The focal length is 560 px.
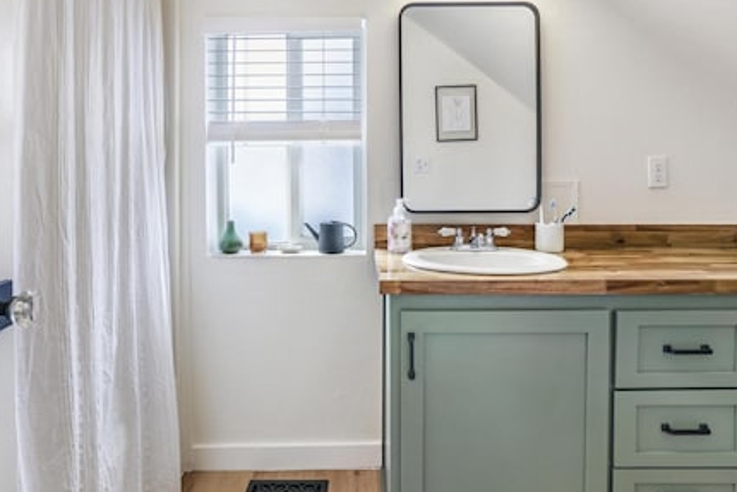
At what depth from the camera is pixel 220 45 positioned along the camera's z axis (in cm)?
206

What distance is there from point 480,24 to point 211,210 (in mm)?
1230

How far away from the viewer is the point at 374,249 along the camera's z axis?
210cm

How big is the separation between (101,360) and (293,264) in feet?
2.65

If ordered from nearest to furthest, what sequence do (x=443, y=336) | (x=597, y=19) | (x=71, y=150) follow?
(x=71, y=150)
(x=443, y=336)
(x=597, y=19)

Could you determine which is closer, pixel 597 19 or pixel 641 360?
pixel 641 360

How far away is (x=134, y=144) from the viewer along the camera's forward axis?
1.65 metres

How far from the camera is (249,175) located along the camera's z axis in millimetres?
2161

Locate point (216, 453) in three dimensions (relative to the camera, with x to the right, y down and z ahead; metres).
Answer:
(-0.57, 0.78, 2.16)

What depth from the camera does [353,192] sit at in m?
2.19

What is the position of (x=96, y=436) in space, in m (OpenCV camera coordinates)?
(-0.68, 0.47, 1.41)

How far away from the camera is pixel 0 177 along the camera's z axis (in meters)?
0.84

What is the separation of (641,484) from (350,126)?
147 centimetres

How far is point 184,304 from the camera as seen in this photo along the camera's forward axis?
2099 millimetres

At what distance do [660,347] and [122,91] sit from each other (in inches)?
64.8

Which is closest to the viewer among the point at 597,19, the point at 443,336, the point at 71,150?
the point at 71,150

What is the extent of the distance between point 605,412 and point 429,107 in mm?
1152

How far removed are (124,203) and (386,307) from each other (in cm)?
81

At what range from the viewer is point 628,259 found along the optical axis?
6.00 feet

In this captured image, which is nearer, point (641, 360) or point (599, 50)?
point (641, 360)

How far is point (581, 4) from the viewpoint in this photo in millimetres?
1994

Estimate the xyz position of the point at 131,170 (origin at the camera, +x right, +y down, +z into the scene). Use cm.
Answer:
(-70, -22, 161)

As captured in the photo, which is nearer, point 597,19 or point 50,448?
point 50,448
